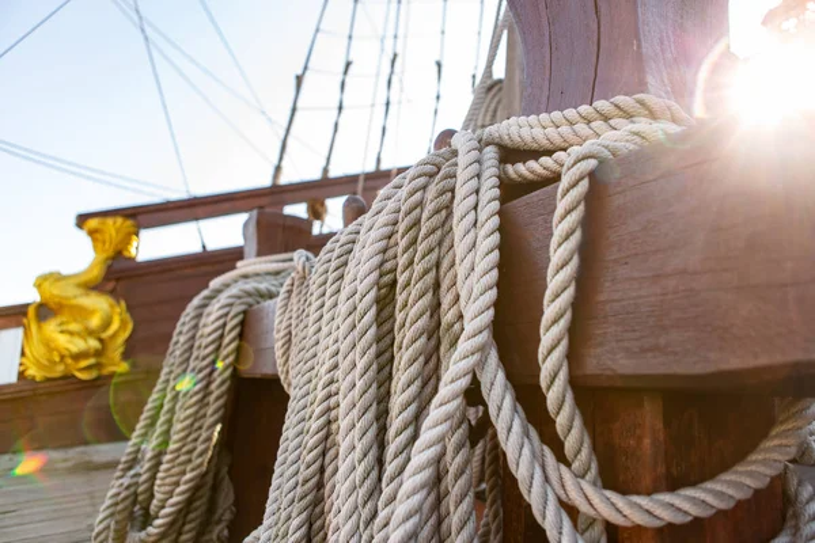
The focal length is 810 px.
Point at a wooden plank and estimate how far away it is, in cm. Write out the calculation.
Pixel: (245, 201)
Opposite edges: (76, 223), (402, 169)
Apparent size = sqrt((402 - 76)^2 + (223 - 169)^2) = 330 px
Actual size: about 138.0 cm
Distance = focal length * actual size / apparent size = 810 * 138.0 / 330 = 338.7 cm
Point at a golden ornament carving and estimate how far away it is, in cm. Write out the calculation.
Pixel: (80, 312)
Opposite edges: (53, 378), (121, 217)
Apparent size = sqrt((121 - 53)^2 + (378 - 217)^2) = 175 px
Actual size: about 64.4 cm
Distance = focal length * actual size / apparent size = 810 * 64.4 / 175 = 298.1 cm
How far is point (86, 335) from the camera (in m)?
2.954
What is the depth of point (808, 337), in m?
1.152
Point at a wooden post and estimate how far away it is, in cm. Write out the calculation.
Pixel: (257, 394)
Opposite edges: (241, 540), (276, 212)
Apparent size = sqrt((276 - 241)^2 + (540 - 212)^2) = 330 px
Actual size: about 93.3 cm
Distance = focal length * actual size / apparent size = 810 * 93.3 / 330 = 229.0 cm
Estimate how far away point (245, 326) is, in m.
2.108
